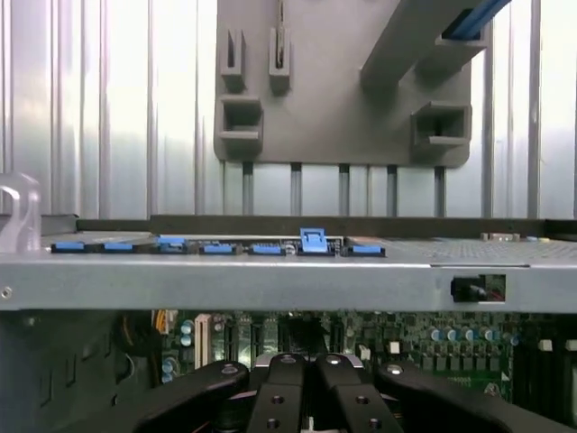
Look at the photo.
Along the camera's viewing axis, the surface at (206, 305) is 12 cm out.
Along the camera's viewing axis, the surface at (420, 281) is 12 cm out.
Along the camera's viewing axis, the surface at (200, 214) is 29 cm out.
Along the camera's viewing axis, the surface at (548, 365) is 27 cm out.
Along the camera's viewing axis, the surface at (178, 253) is 14 cm out.
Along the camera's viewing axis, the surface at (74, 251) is 14 cm out.
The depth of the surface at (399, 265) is 12 cm.
